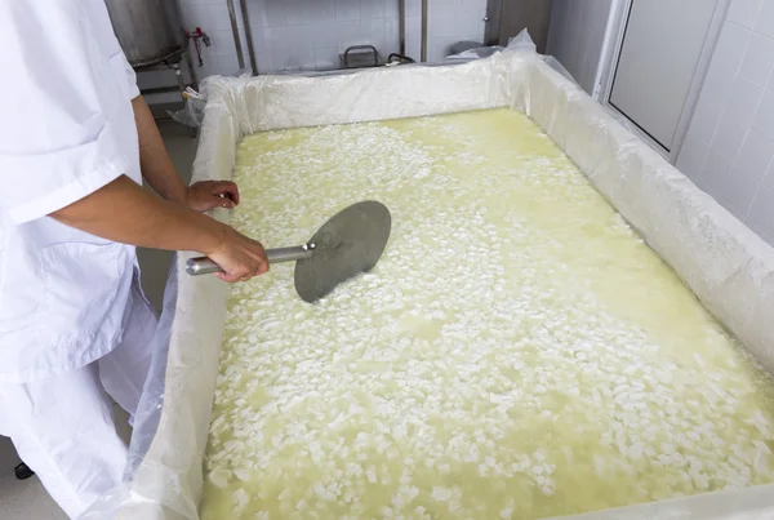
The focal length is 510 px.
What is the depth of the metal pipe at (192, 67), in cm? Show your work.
Opposite edges: (188, 45), (197, 89)
Actual size ~ 30.8 cm
Size in pixels = sqrt((197 - 188)**2 + (89 - 45)**2) = 45 px
Distance from the camera = focal length * actual size / size in pixels = 510 * 30.8 / 45 = 349.1 cm
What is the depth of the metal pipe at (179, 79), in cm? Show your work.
Opposite edges: (173, 62), (180, 93)
Actual size ~ 19.8 cm
Size in pixels = sqrt((180 - 173)**2 + (93 - 62)**2) = 32 px
Distance from the camera = focal length * actual size / size in pixels = 510 * 19.8 / 32 = 315.6 cm
